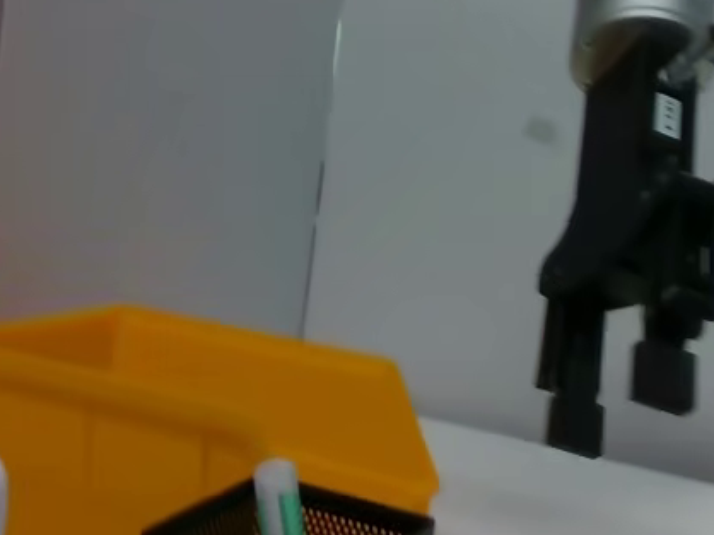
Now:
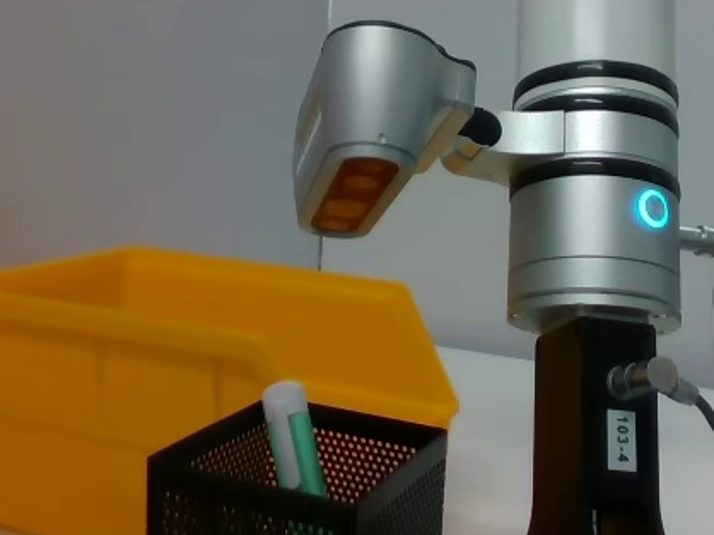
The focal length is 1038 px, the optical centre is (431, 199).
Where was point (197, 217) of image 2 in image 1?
[187, 277]
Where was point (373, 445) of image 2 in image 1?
[360, 528]
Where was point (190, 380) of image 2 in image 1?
[179, 449]
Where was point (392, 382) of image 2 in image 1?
[374, 458]
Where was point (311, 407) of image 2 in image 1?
[301, 487]
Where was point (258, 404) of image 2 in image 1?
[249, 481]
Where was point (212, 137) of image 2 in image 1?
[209, 198]
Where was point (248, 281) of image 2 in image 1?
[238, 348]
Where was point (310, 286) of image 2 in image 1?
[299, 357]
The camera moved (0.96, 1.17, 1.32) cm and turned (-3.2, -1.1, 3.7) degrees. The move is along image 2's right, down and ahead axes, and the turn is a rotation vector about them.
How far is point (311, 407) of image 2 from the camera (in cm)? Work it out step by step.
In image 1: (301, 487)
Lens distortion: small
With the camera's turn undone = (301, 487) rotated by (3.2, 1.1, -3.7) degrees = (340, 432)
Disparity in x = 340 − 311 = 29 px
Pixels from centre = 340 − 431 = -91 px
Depth = (focal length × move right − pixels from centre × move ahead) ÷ disparity = (1038 × 0.96 − (-91) × 1.32) ÷ 29 = (996.48 − (-120.12)) ÷ 29 = 1116.6 ÷ 29 = 38.5 cm
